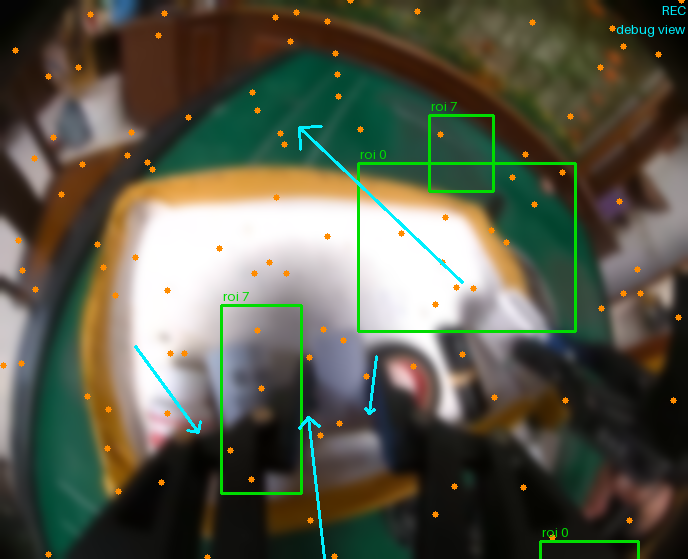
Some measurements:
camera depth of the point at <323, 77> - 29 centimeters
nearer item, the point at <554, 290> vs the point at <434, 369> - the point at <434, 369>
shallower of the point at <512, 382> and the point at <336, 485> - the point at <336, 485>
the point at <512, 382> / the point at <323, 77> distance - 46 centimeters
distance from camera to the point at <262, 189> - 16 centimeters
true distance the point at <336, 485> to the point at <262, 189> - 19 centimeters
